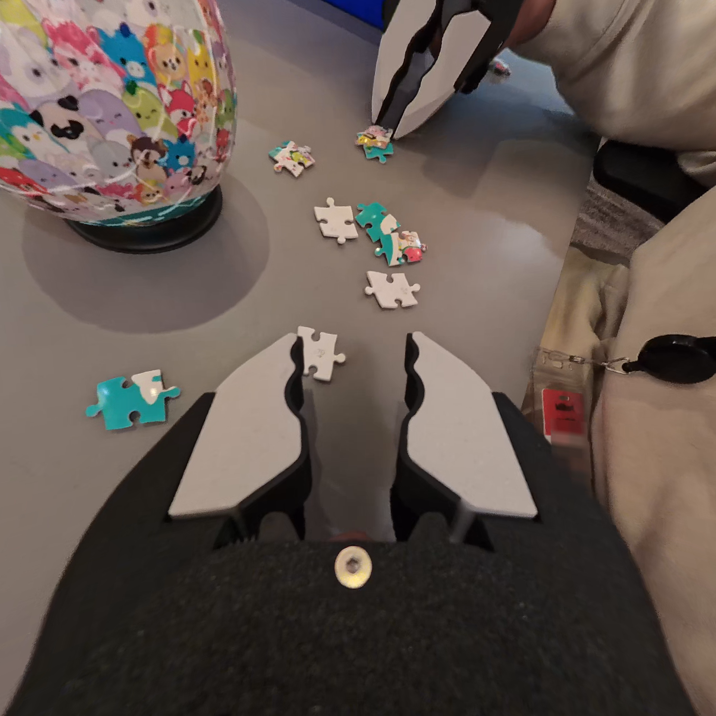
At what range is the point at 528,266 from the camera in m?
0.246

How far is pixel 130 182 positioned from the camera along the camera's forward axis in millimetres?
124

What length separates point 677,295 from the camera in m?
0.185

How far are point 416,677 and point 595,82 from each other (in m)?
0.410

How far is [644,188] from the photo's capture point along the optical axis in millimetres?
290

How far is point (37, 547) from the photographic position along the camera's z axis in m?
0.126

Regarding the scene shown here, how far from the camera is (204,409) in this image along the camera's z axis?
0.279 feet

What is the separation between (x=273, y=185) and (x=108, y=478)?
0.681 ft

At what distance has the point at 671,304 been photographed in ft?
0.614

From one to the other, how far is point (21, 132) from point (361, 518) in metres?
0.203

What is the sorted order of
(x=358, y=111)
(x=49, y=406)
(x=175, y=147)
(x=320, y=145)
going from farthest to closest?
1. (x=358, y=111)
2. (x=320, y=145)
3. (x=49, y=406)
4. (x=175, y=147)

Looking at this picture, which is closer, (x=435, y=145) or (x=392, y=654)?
(x=392, y=654)

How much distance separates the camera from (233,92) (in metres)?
0.143

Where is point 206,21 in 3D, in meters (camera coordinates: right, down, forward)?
(-0.059, -0.132, 0.118)

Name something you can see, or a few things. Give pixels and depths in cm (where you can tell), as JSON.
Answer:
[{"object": "black badge reel", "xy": [674, 364], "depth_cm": 18.3}, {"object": "puzzle ball", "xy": [108, 112], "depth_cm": 10.5}, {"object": "round black stand", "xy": [155, 232]}, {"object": "smooth matte grey bench", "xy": [116, 290], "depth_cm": 17.1}]

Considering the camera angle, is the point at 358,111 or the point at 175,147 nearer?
the point at 175,147

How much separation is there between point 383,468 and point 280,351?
95 mm

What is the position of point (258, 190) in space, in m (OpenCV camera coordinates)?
(-0.072, -0.121, 0.217)
